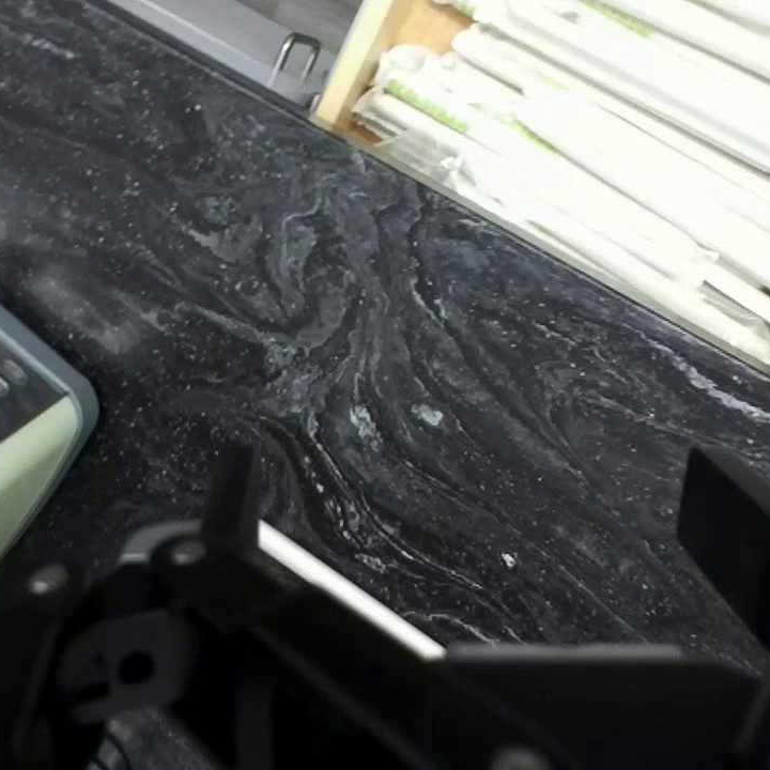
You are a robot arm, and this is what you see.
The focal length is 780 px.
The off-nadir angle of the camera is 21 deg.
